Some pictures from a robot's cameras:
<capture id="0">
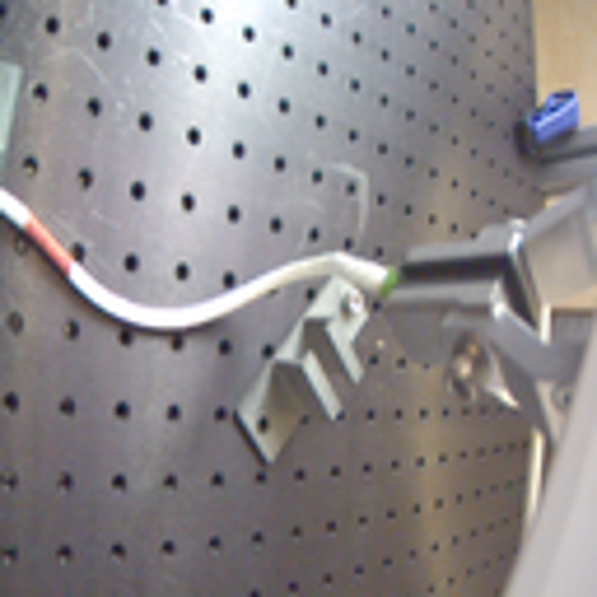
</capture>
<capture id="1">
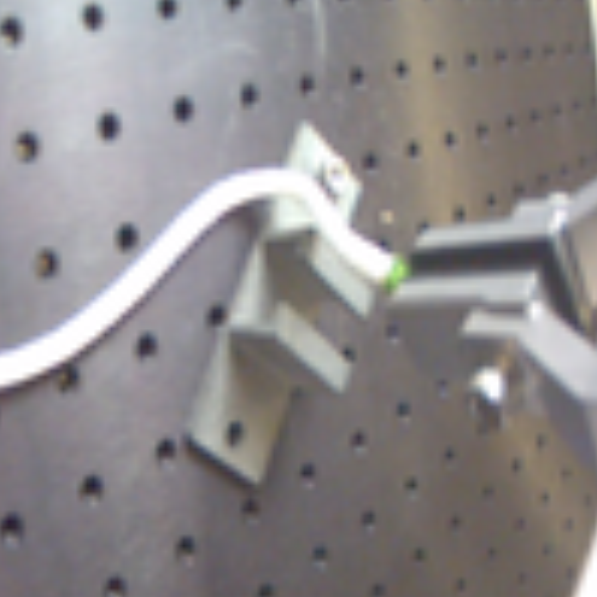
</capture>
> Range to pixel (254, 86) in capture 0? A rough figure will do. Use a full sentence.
Pixel (254, 86) in capture 0 is at a depth of 24 centimetres.
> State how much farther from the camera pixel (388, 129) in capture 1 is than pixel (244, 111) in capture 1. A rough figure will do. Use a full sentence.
Pixel (388, 129) in capture 1 is more remote from the camera than pixel (244, 111) in capture 1 by 4 centimetres.
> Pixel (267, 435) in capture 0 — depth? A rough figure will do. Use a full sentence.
Looking through the camera, pixel (267, 435) in capture 0 is about 24 centimetres away.
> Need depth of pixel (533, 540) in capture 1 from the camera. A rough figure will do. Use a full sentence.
Pixel (533, 540) in capture 1 sits 31 centimetres from the camera.
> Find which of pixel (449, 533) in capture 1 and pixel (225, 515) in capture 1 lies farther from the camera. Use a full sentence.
Checking pixel (449, 533) in capture 1 against pixel (225, 515) in capture 1, the farther from the camera turns out to be pixel (449, 533) in capture 1.
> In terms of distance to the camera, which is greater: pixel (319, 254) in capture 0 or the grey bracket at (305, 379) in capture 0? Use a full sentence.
For pixel (319, 254) in capture 0 versus the grey bracket at (305, 379) in capture 0, the deeper object is pixel (319, 254) in capture 0.
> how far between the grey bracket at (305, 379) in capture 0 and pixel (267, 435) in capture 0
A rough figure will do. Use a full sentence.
Taking depth into account, the grey bracket at (305, 379) in capture 0 and pixel (267, 435) in capture 0 are 3 centimetres apart.
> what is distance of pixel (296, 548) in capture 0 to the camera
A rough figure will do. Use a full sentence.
The estimated depth of pixel (296, 548) in capture 0 from the camera is 26 centimetres.
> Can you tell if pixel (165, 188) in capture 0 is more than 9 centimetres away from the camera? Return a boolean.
true
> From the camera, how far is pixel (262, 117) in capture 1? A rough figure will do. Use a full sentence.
The picture puts pixel (262, 117) in capture 1 at a depth of 20 centimetres.
